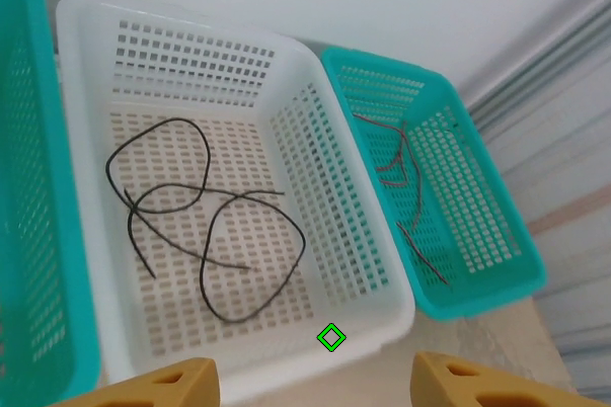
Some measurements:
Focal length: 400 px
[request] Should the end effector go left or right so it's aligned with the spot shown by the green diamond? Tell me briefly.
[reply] Looks like right.
